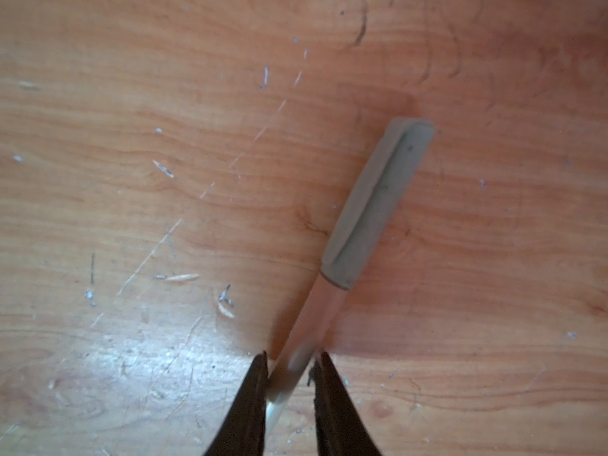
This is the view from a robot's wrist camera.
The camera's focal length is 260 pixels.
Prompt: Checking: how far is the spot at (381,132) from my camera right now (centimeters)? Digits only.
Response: 9.0

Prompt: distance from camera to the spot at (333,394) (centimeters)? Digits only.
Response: 7.5

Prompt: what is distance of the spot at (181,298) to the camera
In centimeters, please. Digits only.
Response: 9.6

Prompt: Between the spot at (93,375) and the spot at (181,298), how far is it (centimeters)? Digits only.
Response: 4.8

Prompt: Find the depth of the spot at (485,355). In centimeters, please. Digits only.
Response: 10.9

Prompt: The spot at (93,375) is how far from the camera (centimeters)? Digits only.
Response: 9.9

